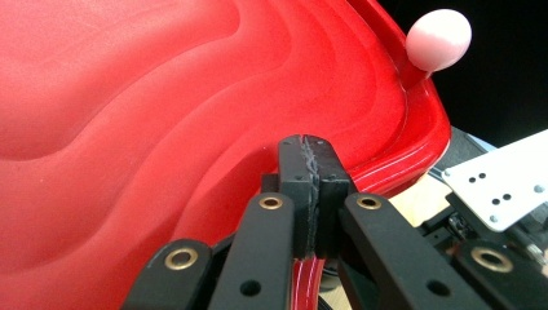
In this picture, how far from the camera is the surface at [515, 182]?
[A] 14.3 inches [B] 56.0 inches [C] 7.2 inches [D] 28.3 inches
[C]

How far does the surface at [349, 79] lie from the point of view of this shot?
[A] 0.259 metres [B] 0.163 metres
[B]

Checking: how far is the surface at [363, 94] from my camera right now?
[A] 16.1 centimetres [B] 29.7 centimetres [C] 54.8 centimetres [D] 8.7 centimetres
[A]

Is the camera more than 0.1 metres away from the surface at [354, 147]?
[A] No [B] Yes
[B]

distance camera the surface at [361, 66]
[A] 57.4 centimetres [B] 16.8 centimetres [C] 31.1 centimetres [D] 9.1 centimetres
[B]

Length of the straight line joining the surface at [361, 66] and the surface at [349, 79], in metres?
0.014 metres

